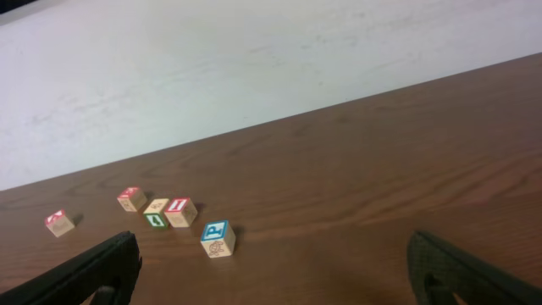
forward fingertip travel left to the cube at (x=217, y=236): 17.6 centimeters.
lateral correction for the cube at (x=217, y=236): Left.
